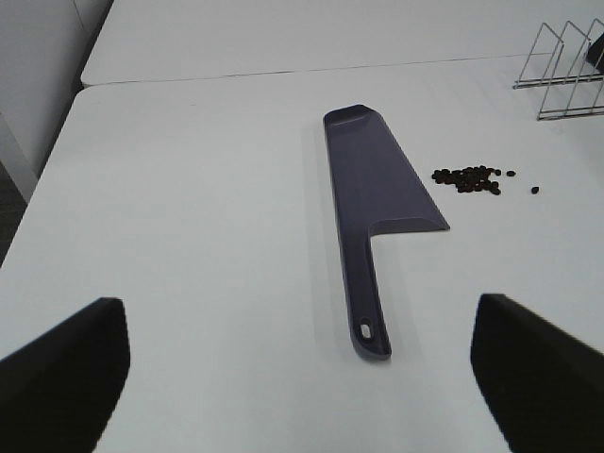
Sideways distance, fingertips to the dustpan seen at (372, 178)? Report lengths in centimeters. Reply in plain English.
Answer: With respect to the gripper tips, the lateral displacement of the dustpan seen at (372, 178) is 8.9 cm to the right.
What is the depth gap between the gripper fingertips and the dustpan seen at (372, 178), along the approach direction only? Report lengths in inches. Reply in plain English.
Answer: The axial distance from the jaws to the dustpan seen at (372, 178) is 16.1 in.
